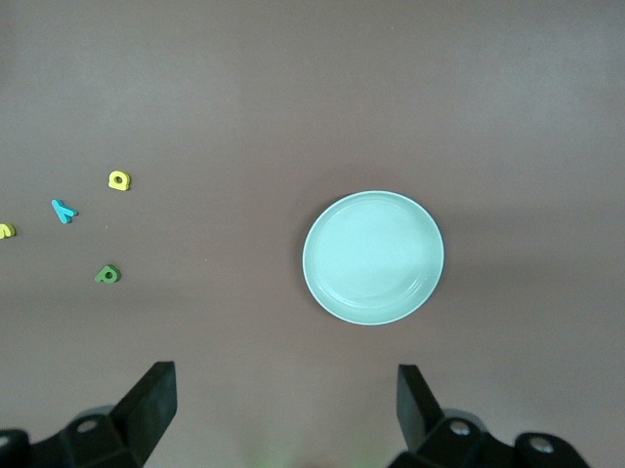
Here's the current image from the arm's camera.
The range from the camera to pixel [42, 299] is 563 millimetres.
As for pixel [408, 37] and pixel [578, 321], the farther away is pixel [578, 321].
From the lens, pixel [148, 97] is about 494 millimetres away.
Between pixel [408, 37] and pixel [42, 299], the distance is 640 millimetres.
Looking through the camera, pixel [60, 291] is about 560 millimetres away.
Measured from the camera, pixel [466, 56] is 484 millimetres away.
